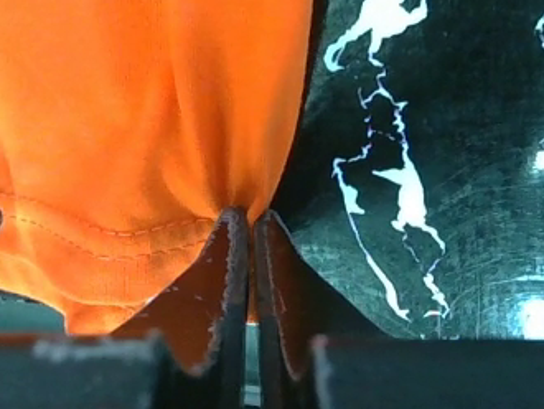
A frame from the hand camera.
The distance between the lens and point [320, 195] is 14.5 centimeters.
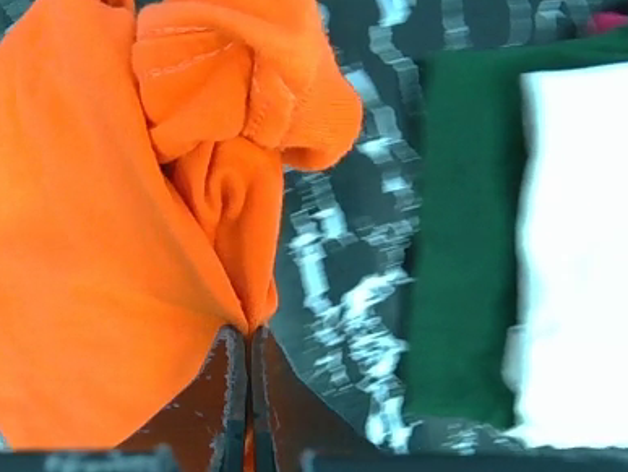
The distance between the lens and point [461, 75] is 31.1 centimeters.
